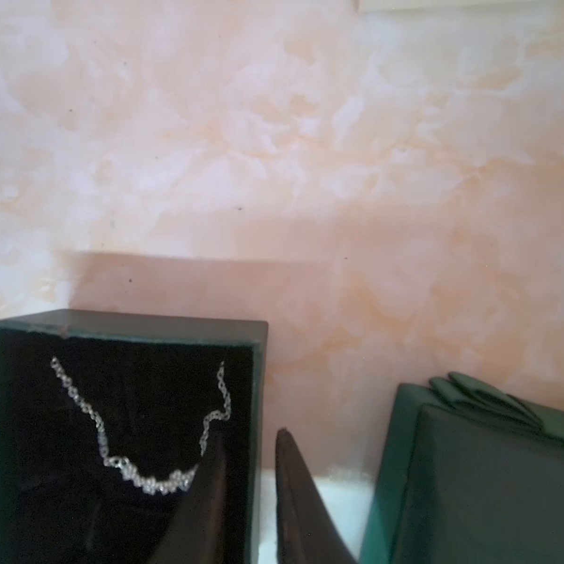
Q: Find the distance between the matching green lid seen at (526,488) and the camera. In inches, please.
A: 3 inches.
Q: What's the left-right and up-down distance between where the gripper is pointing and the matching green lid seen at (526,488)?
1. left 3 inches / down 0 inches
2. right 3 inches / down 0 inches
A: 2. right 3 inches / down 0 inches
